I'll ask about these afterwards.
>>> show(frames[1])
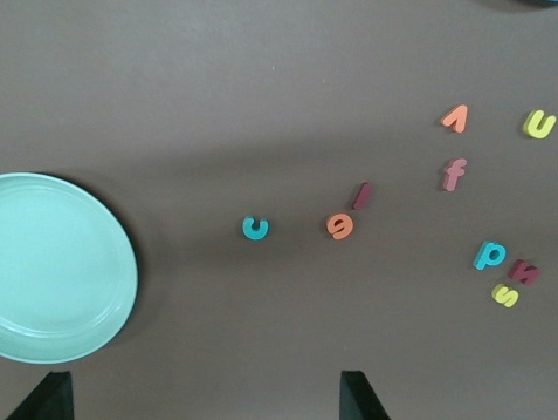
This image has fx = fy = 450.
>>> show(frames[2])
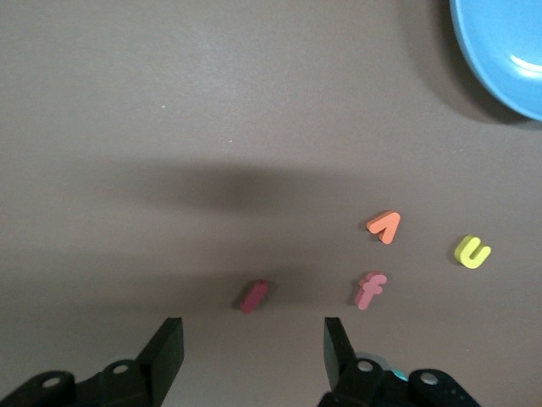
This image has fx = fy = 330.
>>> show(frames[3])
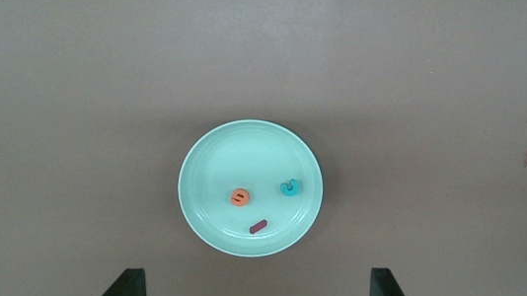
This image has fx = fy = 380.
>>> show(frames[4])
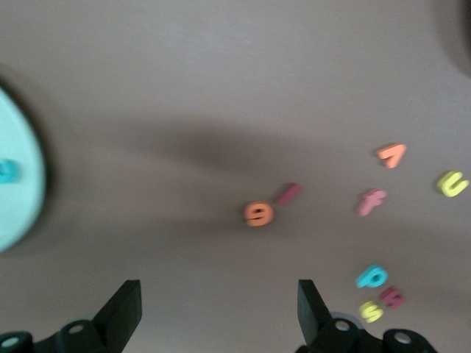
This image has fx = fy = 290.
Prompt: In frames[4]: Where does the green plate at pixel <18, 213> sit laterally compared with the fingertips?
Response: 19.6 centimetres to the left

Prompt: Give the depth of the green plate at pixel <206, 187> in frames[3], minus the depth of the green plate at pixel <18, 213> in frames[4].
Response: 27.6 centimetres

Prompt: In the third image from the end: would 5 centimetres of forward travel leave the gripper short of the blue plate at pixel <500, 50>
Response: yes

